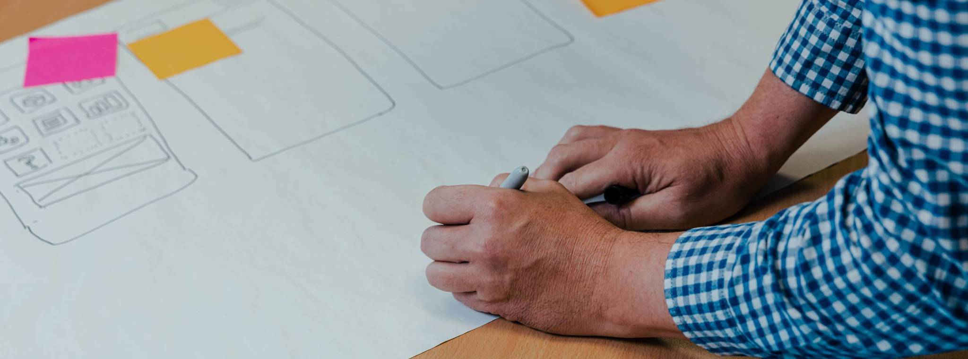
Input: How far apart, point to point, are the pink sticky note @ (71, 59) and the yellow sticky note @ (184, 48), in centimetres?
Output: around 8.3 centimeters
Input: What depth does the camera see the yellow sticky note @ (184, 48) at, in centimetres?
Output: around 82.7 centimeters
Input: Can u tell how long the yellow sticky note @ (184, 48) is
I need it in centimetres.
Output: around 7.7 centimeters
